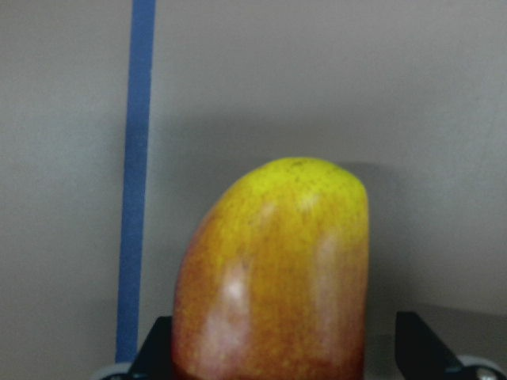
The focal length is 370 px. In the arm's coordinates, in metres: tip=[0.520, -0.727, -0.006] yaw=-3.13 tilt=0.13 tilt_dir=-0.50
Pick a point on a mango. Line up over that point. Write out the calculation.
Mango: pixel (277, 277)
Where the gripper would land: (284, 323)
Gap right in the image: about 0.001 m
Gap up in the image: about 0.037 m
Image right, in the arm's axes = (cos(yaw), sin(yaw)) = (cos(-3.13), sin(-3.13)) = (-1.000, -0.012)
Image up, in the arm's axes = (-sin(yaw), cos(yaw)) = (0.012, -1.000)
Move = gap right * image right + gap up * image up = 0.001 * (-1.000, -0.012) + 0.037 * (0.012, -1.000) = (-0.001, -0.037) m
New position = tip + move = (0.520, -0.727) + (-0.001, -0.037) = (0.519, -0.764) m
Length of the move = sqrt((-0.001)^2 + (-0.037)^2) = 0.037 m
Lined up before moving (within 0.02 m)? 0.037 >= 0.02, so no
